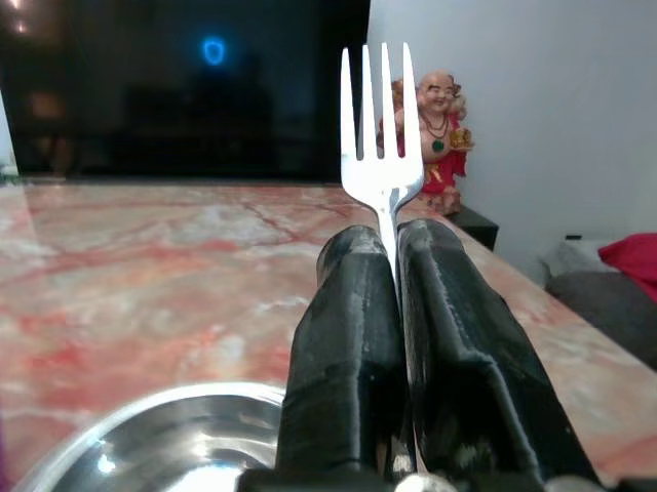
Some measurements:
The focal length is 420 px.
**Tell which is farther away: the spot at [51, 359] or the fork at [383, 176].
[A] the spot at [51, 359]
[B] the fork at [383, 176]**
A

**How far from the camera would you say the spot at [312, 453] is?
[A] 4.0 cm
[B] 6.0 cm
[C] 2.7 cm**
B

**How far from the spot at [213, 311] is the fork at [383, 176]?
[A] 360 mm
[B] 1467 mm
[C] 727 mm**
A

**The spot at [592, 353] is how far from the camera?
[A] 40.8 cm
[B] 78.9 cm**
A

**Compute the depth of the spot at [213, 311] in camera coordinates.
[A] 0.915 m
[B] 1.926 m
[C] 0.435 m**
C

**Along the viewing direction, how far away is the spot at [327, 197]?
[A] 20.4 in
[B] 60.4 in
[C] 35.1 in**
C

